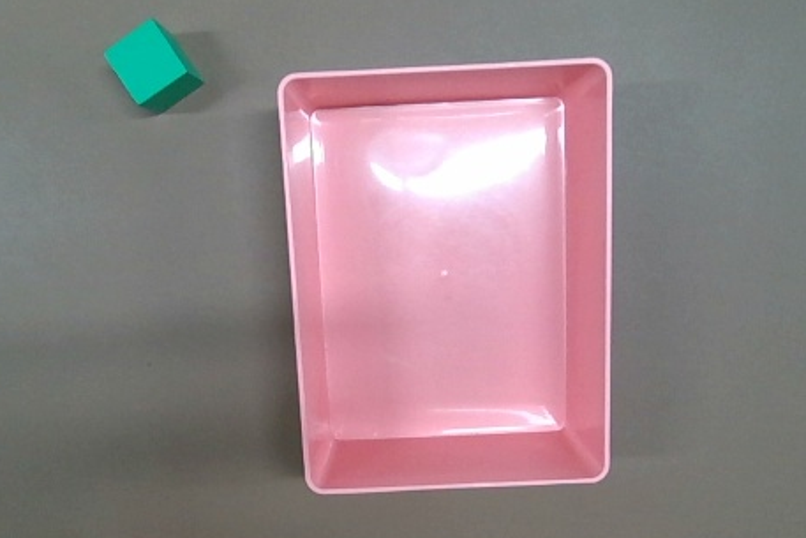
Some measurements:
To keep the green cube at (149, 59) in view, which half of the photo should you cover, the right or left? right
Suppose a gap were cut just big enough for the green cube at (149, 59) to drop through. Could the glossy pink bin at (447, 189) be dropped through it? no
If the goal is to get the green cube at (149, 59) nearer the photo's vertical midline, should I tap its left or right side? left
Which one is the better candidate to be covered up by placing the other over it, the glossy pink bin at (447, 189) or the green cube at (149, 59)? the green cube
